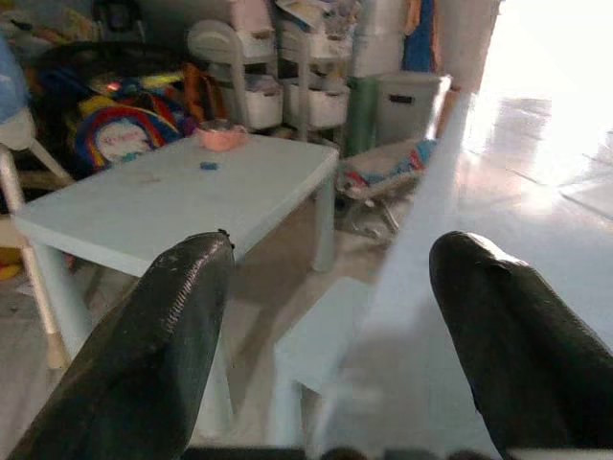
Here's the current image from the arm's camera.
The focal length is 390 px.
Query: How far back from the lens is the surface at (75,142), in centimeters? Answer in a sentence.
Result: Relative to the camera, the surface at (75,142) sits at a depth of 113.5 centimeters.
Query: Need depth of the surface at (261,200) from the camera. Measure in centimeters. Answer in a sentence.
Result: The camera sees the surface at (261,200) at a depth of 83.5 centimeters.
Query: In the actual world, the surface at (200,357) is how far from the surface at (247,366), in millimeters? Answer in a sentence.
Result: Between the surface at (200,357) and the surface at (247,366), the distance is 944 millimeters.
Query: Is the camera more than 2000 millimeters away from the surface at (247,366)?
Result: No
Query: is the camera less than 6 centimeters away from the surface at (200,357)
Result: No
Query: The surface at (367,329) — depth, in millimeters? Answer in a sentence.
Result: Looking through the camera, the surface at (367,329) is about 157 millimeters away.
